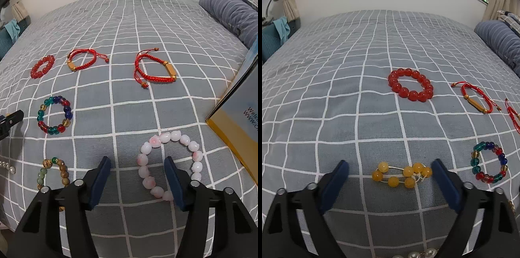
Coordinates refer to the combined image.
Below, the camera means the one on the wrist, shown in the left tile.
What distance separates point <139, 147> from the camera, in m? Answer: approximately 0.123 m
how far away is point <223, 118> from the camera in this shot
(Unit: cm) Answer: approximately 10.6 cm
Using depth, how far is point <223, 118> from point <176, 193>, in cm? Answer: approximately 9.7 cm
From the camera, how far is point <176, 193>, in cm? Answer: approximately 7.1 cm
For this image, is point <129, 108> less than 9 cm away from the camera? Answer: no
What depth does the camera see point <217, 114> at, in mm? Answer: approximately 111 mm
